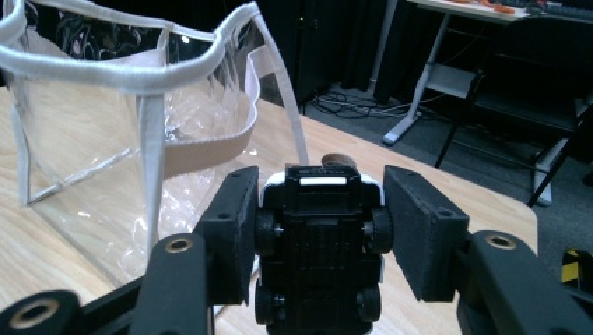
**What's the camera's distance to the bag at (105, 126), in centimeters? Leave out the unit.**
43.6

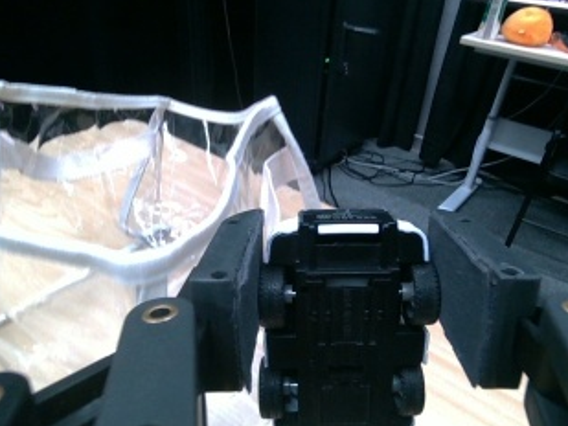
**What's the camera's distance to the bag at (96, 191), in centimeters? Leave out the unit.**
50.4

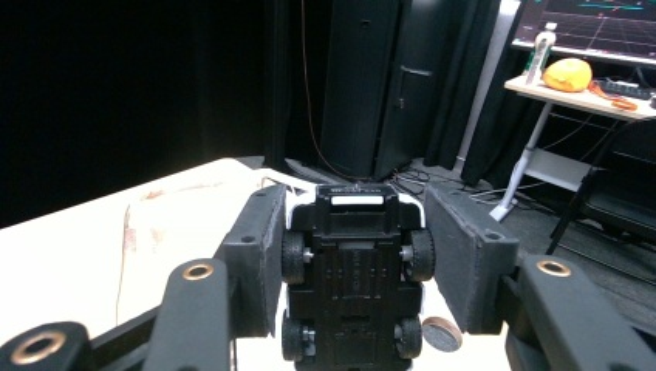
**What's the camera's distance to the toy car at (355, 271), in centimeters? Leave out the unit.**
9.2

